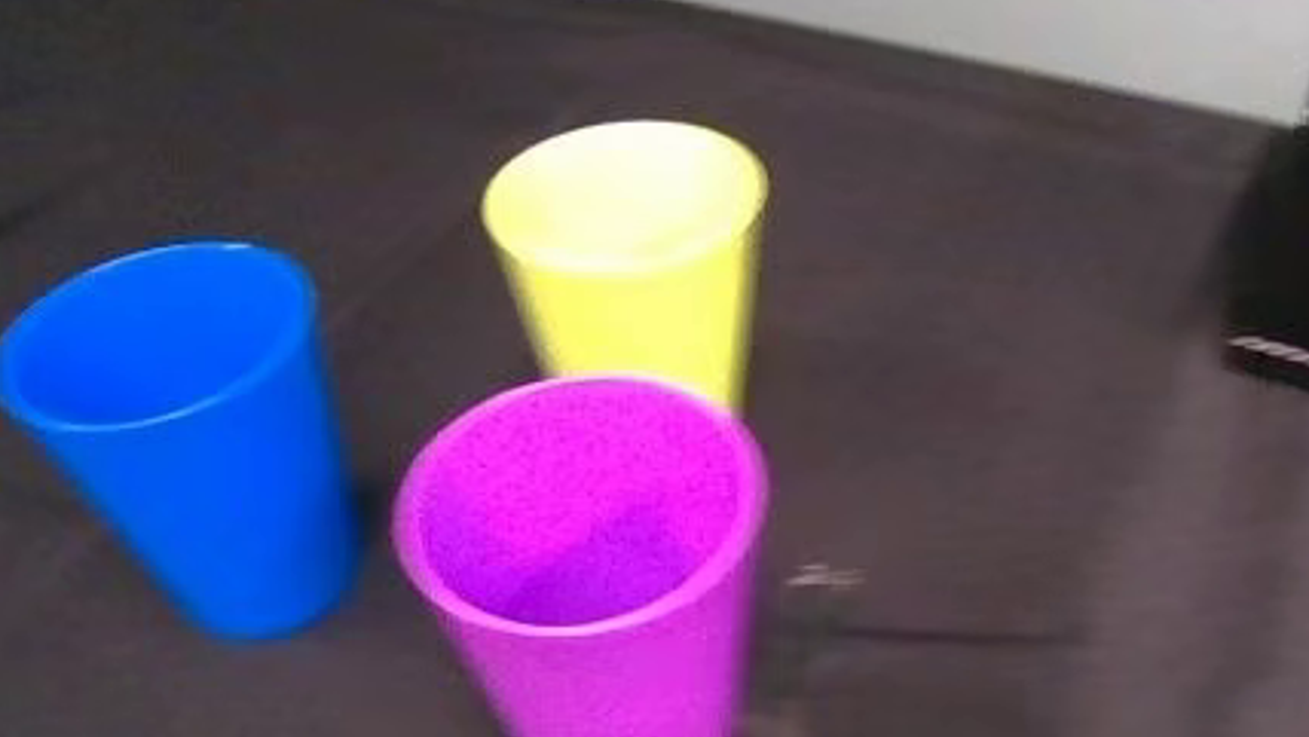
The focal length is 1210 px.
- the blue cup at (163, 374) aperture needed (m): 0.058
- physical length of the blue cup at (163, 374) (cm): 9.1
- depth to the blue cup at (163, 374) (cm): 29.0
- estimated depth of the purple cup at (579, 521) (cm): 25.8
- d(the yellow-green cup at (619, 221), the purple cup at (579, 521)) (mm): 97
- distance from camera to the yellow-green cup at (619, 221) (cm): 31.8
